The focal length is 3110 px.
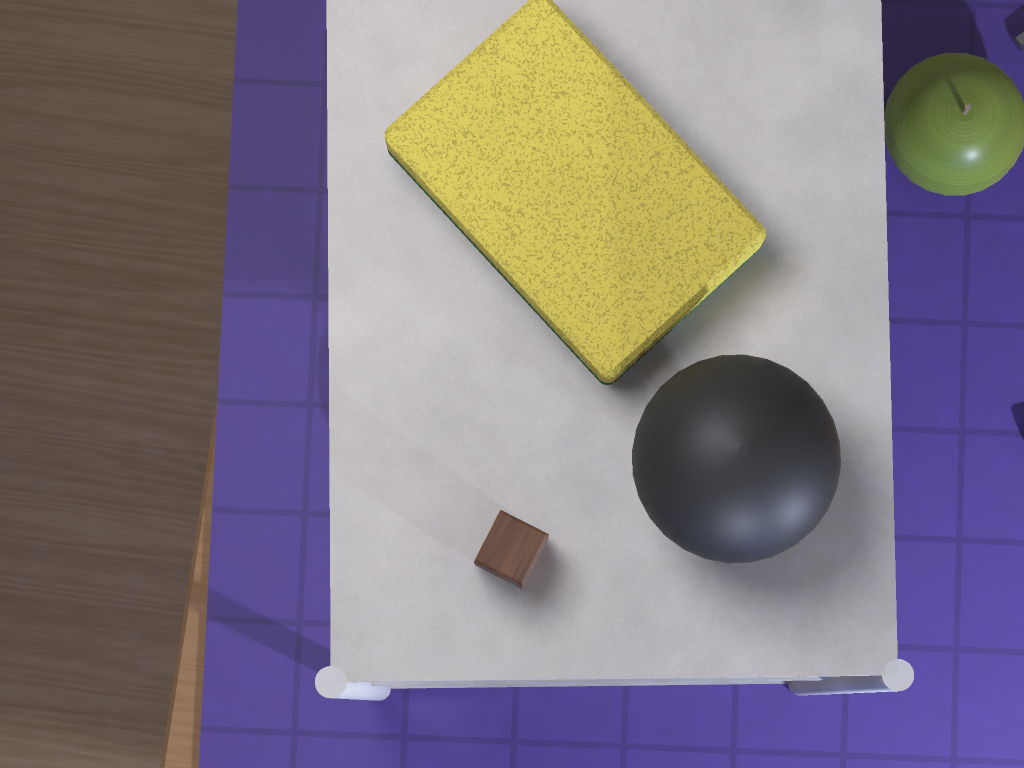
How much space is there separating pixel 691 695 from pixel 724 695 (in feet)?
0.048

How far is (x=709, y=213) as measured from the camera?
100.9 cm

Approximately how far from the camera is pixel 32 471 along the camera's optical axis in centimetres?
209.7

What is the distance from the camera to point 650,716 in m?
1.373

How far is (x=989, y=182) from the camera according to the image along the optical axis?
4.464ft

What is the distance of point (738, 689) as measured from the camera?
1.374 meters

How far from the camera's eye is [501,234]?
100.9 centimetres

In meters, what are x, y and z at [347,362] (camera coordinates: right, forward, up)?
(-0.055, 1.032, 0.007)

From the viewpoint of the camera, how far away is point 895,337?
1390mm

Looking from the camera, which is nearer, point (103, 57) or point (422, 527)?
point (422, 527)

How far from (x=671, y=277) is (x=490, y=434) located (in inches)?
3.19

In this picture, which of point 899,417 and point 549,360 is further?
point 899,417

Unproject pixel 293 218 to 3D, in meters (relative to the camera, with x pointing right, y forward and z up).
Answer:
(-0.098, 1.396, 0.074)

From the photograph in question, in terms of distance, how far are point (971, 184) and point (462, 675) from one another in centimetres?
43.9

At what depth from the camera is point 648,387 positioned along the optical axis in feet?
3.381

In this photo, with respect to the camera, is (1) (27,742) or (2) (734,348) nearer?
(2) (734,348)

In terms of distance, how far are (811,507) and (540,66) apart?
170mm
